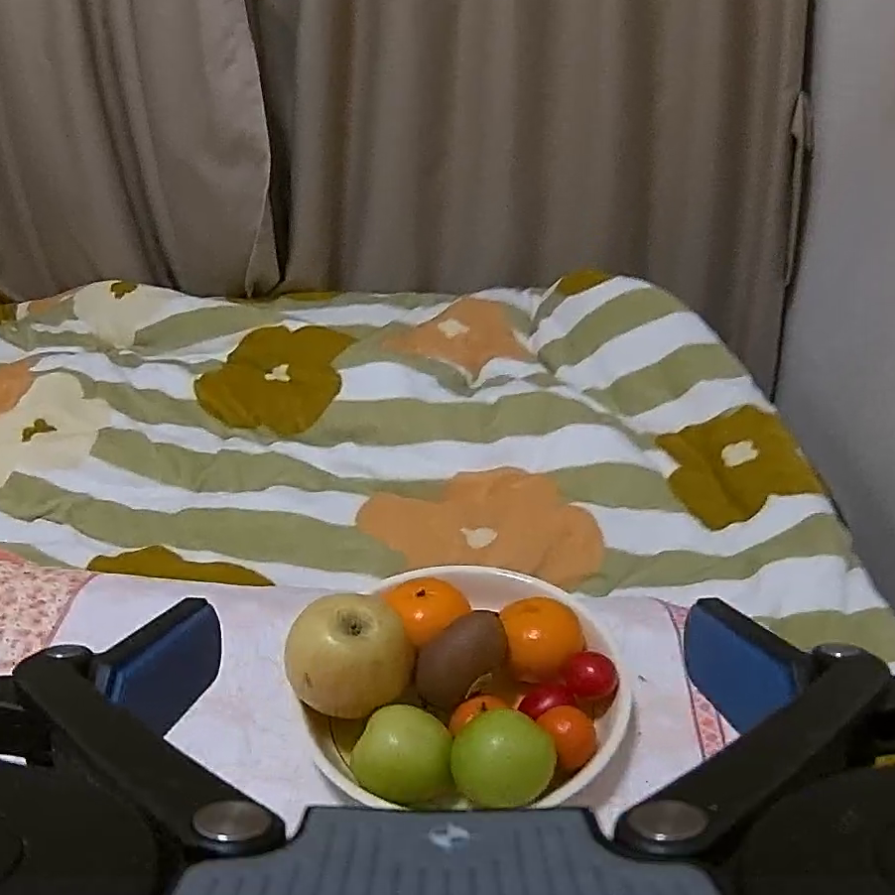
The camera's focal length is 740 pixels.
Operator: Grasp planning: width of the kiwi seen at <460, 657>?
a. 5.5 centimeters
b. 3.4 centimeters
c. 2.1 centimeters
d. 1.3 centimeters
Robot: b
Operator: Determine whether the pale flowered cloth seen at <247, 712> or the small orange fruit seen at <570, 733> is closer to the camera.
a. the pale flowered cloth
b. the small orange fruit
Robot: b
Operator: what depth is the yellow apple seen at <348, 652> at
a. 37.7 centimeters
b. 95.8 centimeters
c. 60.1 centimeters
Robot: a
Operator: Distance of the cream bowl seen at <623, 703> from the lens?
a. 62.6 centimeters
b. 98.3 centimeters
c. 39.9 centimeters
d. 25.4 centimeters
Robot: c
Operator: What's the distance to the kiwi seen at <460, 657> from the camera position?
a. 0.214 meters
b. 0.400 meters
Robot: b
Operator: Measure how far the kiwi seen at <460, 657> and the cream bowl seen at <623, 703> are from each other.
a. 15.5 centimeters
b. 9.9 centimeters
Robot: b
